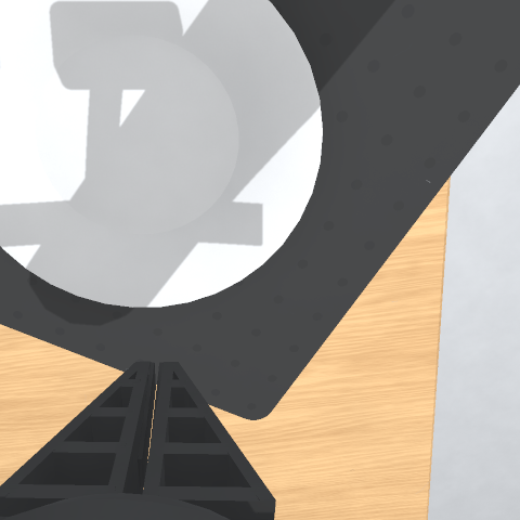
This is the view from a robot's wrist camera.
Operator: fingertips to the spot at pixel 340,420, full move in tool frame pls
(in centimetres)
Robot: right by 10.7cm / down by 20.4cm / forward by 19.4cm
Operator: Along the approach vector, what's the offset from the TCP to the plate seen at 134,141? (in centimetres)
Robot: 18.9cm
Operator: What is the remaining forward travel for the fingers to reach the spot at pixel 44,301? (in centimetres)
Robot: 19.3cm
Operator: How much does the wrist need to advance for the fingertips to be even with the spot at pixel 80,340? (in centimetres)
Robot: 19.3cm
